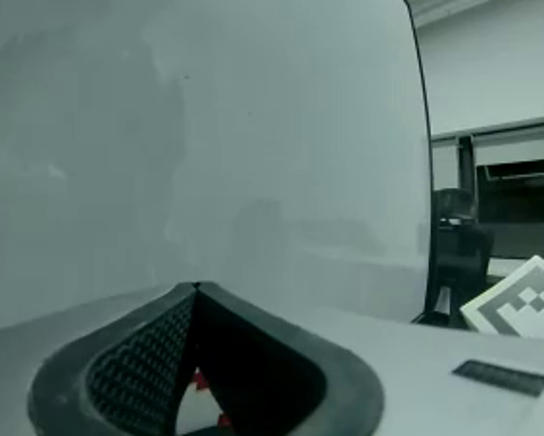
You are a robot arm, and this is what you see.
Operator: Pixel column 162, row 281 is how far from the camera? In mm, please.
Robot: Close to 216 mm.
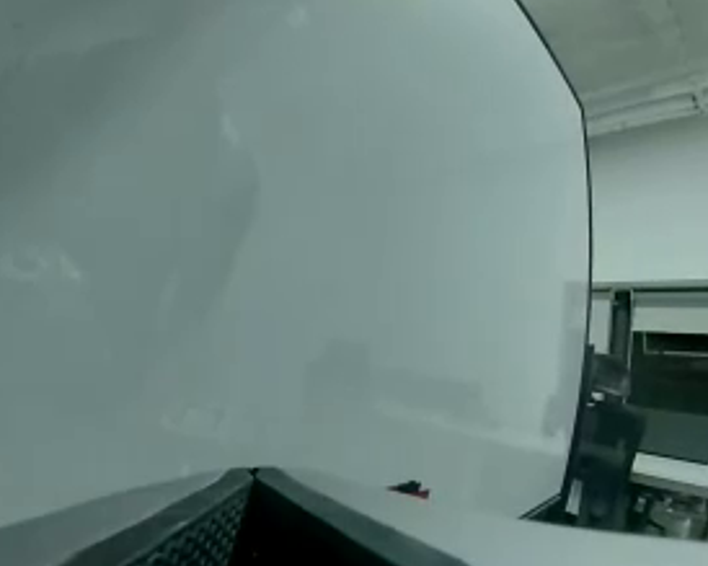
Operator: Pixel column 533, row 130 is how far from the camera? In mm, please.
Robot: Close to 552 mm.
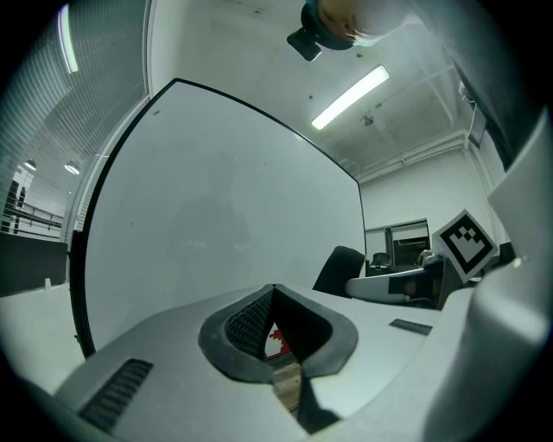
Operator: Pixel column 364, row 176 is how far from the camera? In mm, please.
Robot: Close to 3076 mm.
